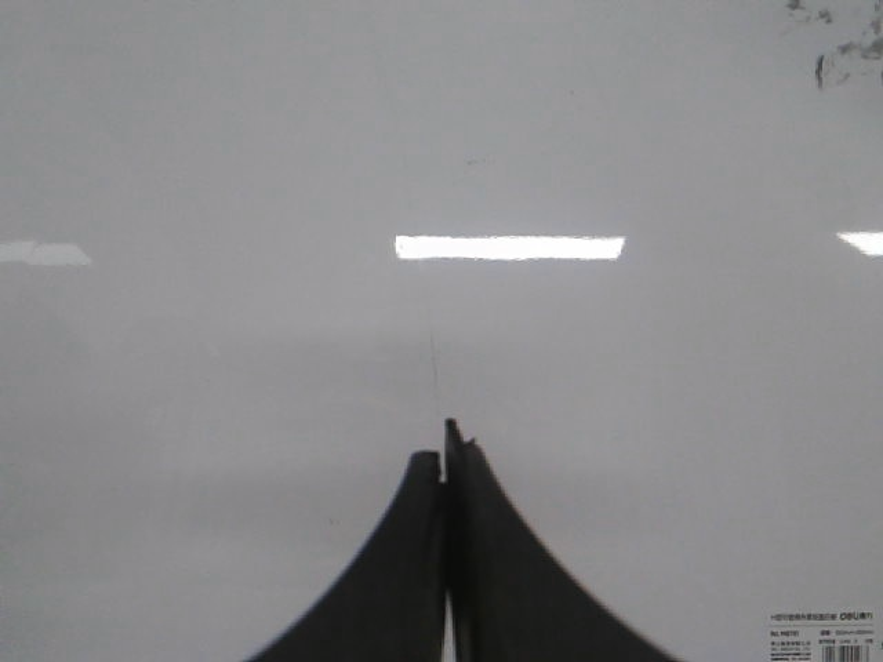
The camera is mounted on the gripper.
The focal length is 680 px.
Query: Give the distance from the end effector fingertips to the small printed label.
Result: 25.4 centimeters
